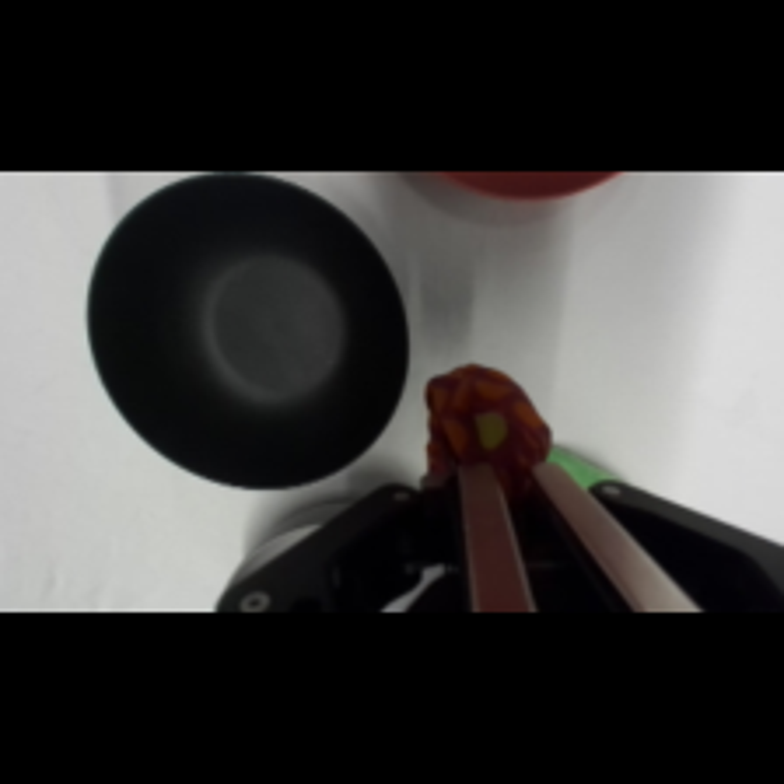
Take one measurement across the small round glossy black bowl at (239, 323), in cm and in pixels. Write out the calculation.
Real size ≈ 17.5 cm
Opposite edges: (131, 215), (366, 450)
Size in pixels = √((366 - 131)² + (450 - 215)²) = 332 px
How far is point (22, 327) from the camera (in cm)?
29.1
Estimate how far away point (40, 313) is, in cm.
28.8
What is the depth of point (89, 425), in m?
0.31
